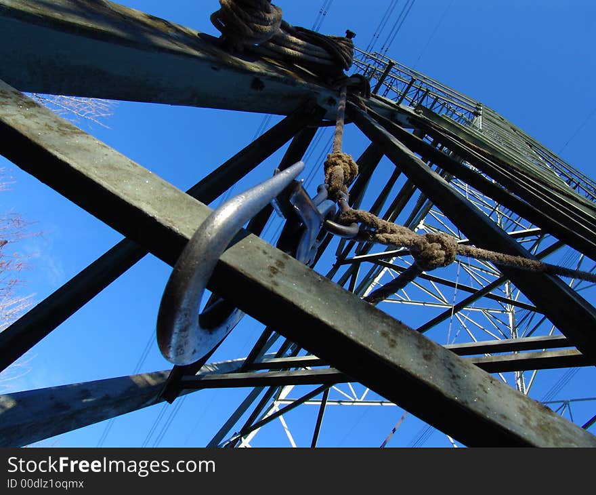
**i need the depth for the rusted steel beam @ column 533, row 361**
10.6 feet

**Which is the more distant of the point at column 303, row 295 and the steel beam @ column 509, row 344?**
The steel beam @ column 509, row 344

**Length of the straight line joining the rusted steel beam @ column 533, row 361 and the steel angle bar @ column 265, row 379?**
4.8 feet

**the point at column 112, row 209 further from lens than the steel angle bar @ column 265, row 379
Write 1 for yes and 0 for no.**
0

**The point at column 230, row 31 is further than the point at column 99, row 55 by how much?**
2.1 feet

